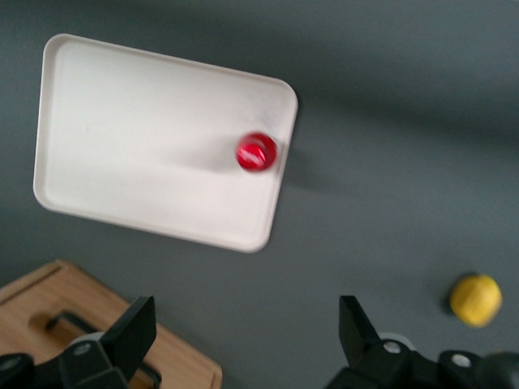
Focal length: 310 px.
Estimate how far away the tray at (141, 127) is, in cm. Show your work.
True size ≈ 38.5 cm
Edges: (39, 118), (283, 170)
Size in pixels = sqrt((283 - 39)^2 + (170 - 118)^2) = 249 px
Depth = focal length * true size / size in pixels = 310 * 38.5 / 249 = 47.9 cm
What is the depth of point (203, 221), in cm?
50.3
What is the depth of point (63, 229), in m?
0.51
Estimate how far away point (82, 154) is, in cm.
48.6
